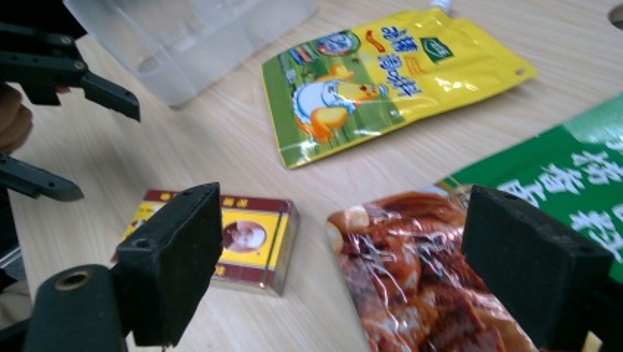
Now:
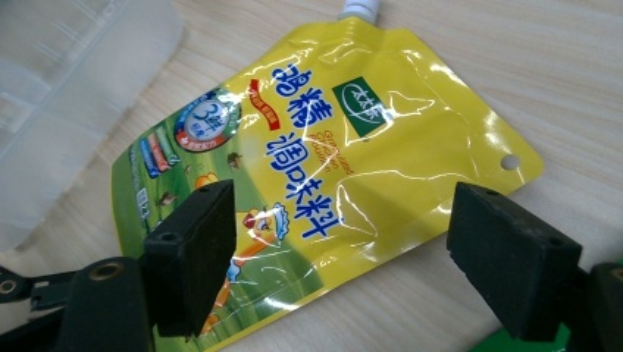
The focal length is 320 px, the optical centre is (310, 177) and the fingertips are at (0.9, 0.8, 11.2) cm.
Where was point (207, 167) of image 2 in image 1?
[339, 62]
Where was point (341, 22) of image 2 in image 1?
[428, 11]
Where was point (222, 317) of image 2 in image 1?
[337, 135]
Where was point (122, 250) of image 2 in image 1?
[269, 101]
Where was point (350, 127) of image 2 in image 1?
[427, 57]
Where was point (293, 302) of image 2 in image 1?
[384, 129]
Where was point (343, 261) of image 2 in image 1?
[419, 110]
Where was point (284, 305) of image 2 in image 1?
[377, 131]
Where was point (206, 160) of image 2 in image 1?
[338, 59]
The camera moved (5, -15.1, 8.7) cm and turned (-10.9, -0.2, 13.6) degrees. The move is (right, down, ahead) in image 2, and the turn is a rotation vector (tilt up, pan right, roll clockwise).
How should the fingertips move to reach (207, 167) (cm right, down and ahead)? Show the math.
Match in image 1: (339, 62)
Lens distortion: small
With the camera's turn undone = (339, 62) rotated by (10.9, 0.2, -13.6) degrees = (305, -16)
Parallax in y = -16 - 167 = -183 px
Pixels from centre = -16 - 177 = -193 px
Depth = (focal length * move down - pixels from centre * move ahead) / parallax = (320 * (-15.1) - (-193) * 8.7) / (-183) = (-4832 - (-1679.1)) / (-183) = -3152.9 / (-183) = 17.2 cm
Right of the camera = (x - centre x) * depth / focal length = (207 - 310) * 17.2 / 320 = -5.5 cm
Down from the camera = (y - centre y) * depth / focal length = (167 - 177) * 17.2 / 320 = -0.5 cm
From the fingertips = (right, down, depth) - fingertips = (-5.5, -0.5, 17.2) - (0.9, 0.8, 11.2) = (-6.4, -1.3, 6.0) cm
Would the fingertips close on that exact spot? no
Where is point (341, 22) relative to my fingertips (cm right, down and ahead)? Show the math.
Match in image 1: (428, 11)
Lens distortion: small
With the camera's turn undone = (428, 11) rotated by (10.9, 0.2, -13.6) degrees = (390, -104)
Parallax in y = -104 - 22 = -126 px
Pixels from centre = -104 - 177 = -281 px
Depth = (focal length * move down - pixels from centre * move ahead) / parallax = (320 * (-15.1) - (-281) * 8.7) / (-126) = (-4832 - (-2444.7)) / (-126) = -2387.3 / (-126) = 18.9 cm
Right of the camera = (x - centre x) * depth / focal length = (341 - 310) * 18.9 / 320 = 1.8 cm
Down from the camera = (y - centre y) * depth / focal length = (22 - 177) * 18.9 / 320 = -9.2 cm
From the fingertips = (right, down, depth) - fingertips = (1.8, -9.2, 18.9) - (0.9, 0.8, 11.2) = (0.9, -10.0, 7.7) cm
Would the fingertips close on that exact spot? no
